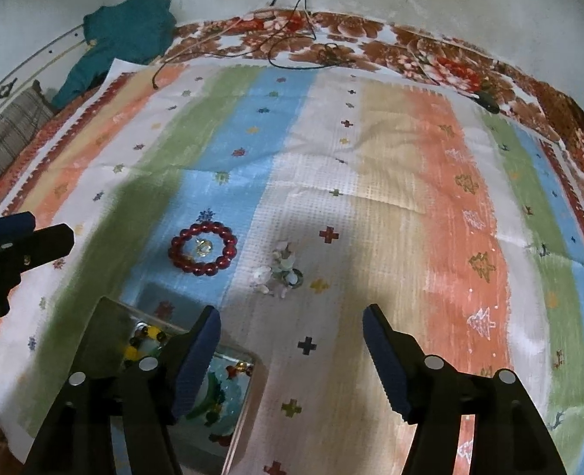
How far from the camera would you say the point at x=469, y=160 is? A rough figure will do.
It's 356 mm away.
How far from the camera would you say the point at x=409, y=386 is? A rough figure will do.
It's 66 mm away.
How far from the camera would you say the point at x=307, y=77 is? A rough figure will do.
It's 491 mm away.
How far from the camera would you say the point at x=470, y=123 is? A rough figure will do.
It's 425 mm away.
How far from the camera would you say the point at x=115, y=160 is? A rough figure will do.
It's 360 mm away.
How far from the camera would you say the point at x=287, y=296 is? A rough figure will do.
It's 243 mm away.
